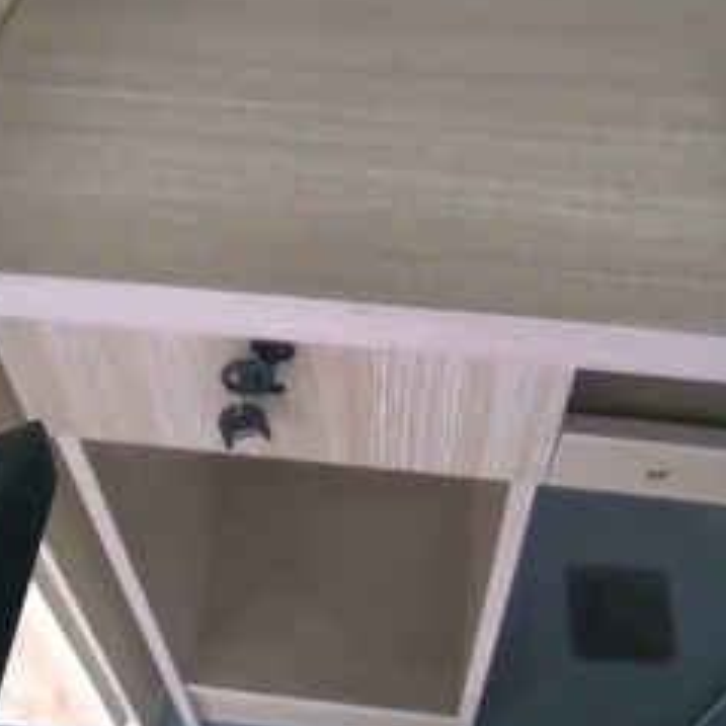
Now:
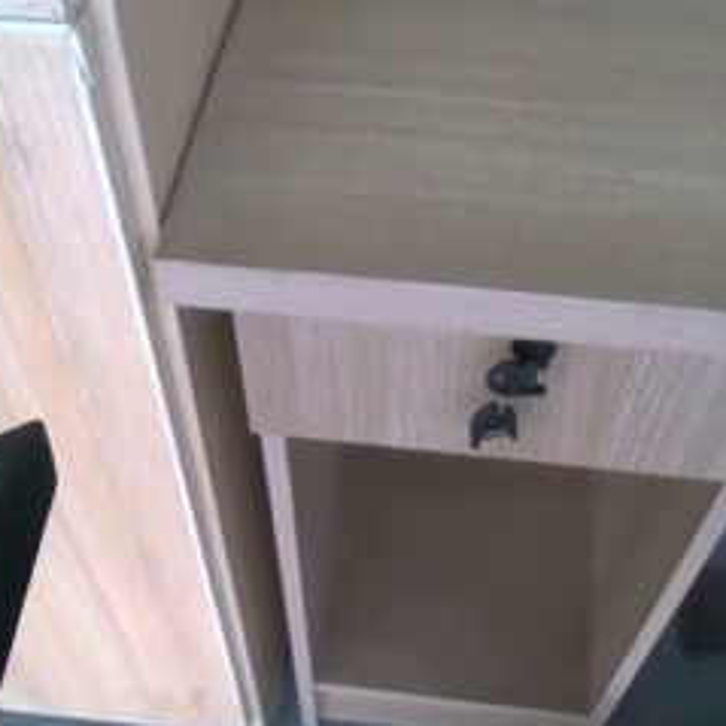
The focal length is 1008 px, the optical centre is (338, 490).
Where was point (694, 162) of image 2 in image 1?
[432, 162]
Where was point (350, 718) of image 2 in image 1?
[232, 720]
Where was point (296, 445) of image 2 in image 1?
[91, 447]
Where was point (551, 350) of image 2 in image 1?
[290, 350]
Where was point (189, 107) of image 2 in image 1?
out of view
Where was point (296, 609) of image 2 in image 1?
[142, 610]
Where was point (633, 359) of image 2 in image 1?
[372, 358]
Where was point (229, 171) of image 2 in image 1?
out of view
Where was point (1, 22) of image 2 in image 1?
out of view
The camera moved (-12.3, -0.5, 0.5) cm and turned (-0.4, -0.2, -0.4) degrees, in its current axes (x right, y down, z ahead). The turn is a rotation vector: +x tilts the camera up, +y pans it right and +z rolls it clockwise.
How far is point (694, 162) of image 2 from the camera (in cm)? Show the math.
In image 1: (432, 162)
Lens distortion: small
With the camera's turn undone = (432, 162) rotated by (0.4, 0.2, 0.4) degrees = (438, 155)
Disparity in x = 438 - 694 = -256 px
Pixels from centre = 438 - 338 = 100 px
Depth = (focal length * move right - pixels from centre * move ahead) / disparity = (1008 * (-12.3) - 100 * 0.5) / (-256) = (-12398.4 - 50) / (-256) = -12448.4 / (-256) = 48.6 cm
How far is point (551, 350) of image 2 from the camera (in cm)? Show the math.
In image 1: (290, 350)
Lens distortion: small
With the camera's turn undone = (290, 350) rotated by (0.4, 0.2, 0.4) degrees = (294, 343)
Disparity in x = 294 - 551 = -257 px
Pixels from centre = 294 - 338 = -44 px
Depth = (focal length * move right - pixels from centre * move ahead) / disparity = (1008 * (-12.3) - (-44) * 0.5) / (-257) = (-12398.4 - (-22)) / (-257) = -12376.4 / (-257) = 48.2 cm
